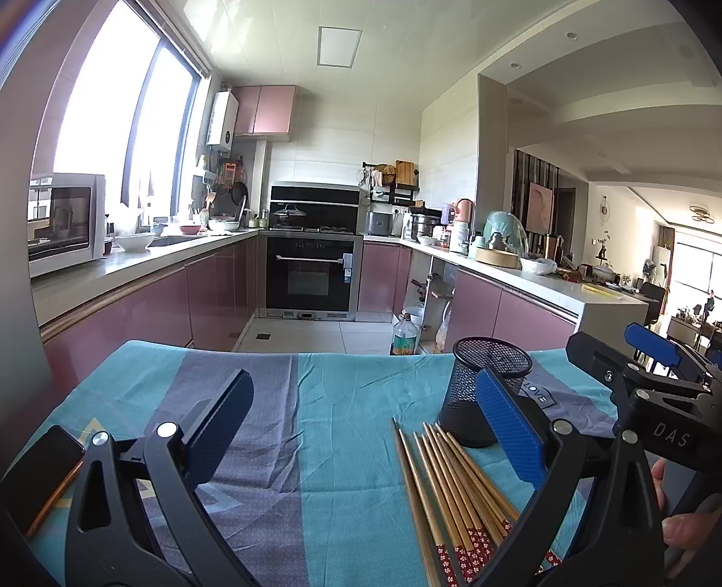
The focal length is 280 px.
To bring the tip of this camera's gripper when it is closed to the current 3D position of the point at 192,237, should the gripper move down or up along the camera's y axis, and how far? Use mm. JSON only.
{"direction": "up", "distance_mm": 341}

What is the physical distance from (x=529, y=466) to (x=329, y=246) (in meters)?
2.297

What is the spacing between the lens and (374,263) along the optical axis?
7.830 feet

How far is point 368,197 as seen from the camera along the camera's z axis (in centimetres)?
272.2

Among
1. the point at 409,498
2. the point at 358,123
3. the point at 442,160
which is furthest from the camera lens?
the point at 358,123

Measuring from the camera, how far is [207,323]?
115.6 cm

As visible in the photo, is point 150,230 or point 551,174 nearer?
point 150,230

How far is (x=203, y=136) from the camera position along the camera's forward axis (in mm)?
1785

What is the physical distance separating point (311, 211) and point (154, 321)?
2055 millimetres

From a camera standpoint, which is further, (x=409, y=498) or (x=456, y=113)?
(x=456, y=113)

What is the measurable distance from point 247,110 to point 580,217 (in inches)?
191.70

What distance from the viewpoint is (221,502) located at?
0.145 m

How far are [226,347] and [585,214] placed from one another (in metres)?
5.103

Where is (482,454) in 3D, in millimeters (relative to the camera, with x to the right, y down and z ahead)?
(121, 167, 230)

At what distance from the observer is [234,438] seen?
21.8 centimetres

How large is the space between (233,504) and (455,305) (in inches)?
55.23

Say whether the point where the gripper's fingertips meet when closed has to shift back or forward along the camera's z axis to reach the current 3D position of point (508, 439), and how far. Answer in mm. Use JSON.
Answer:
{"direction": "back", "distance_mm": 54}

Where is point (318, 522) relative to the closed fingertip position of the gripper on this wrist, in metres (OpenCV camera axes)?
(-0.033, 0.136, 0.018)

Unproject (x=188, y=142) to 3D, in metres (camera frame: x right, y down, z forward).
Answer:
(-1.424, -1.198, 1.686)

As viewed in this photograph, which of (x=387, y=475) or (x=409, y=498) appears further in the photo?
(x=387, y=475)

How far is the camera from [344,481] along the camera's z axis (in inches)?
7.66

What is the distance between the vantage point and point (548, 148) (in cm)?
269.4

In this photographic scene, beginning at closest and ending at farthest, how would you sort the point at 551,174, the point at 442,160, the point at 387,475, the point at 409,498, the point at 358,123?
the point at 409,498 < the point at 387,475 < the point at 442,160 < the point at 358,123 < the point at 551,174

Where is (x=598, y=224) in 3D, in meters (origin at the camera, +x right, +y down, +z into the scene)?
(3.850, -1.084, 3.256)

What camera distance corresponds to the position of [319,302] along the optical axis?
7.904 ft

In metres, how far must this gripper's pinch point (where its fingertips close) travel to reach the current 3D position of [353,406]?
0.198

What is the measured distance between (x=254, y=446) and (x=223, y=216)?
2.580 meters
